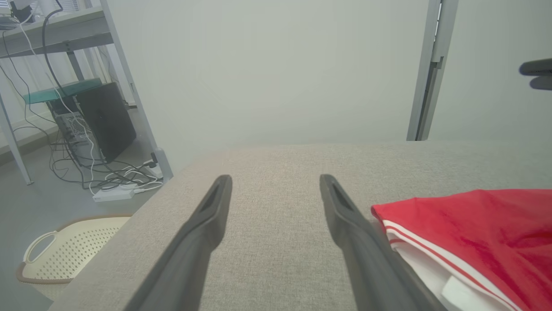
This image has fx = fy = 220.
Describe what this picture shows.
Two dark gripper fingers reach over a beige surface with a red, white-striped cloth on the right, while a woven-look basket, tangled cables and a dark box sit on the floor to the left.
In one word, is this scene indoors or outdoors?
Indoors
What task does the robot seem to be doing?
Probably handling or folding cloth
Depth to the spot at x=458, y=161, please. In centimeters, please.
about 34.3 centimeters
